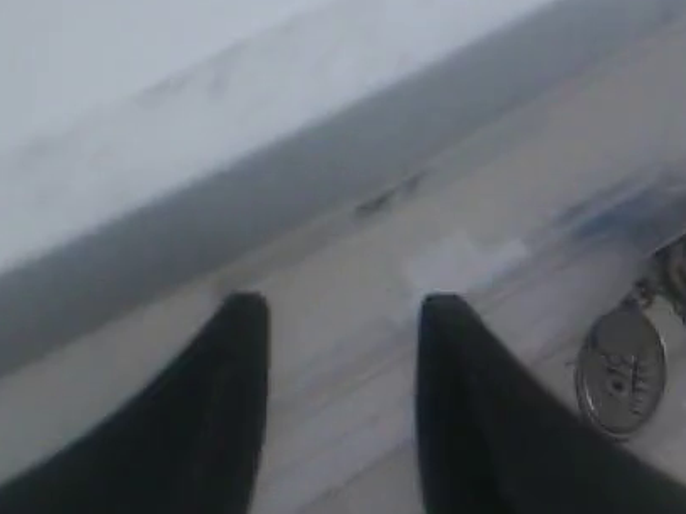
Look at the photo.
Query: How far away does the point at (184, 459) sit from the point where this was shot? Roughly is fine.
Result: 0.08 metres
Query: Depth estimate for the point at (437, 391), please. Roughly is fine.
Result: 0.12 metres
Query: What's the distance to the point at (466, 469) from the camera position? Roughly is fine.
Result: 0.11 metres
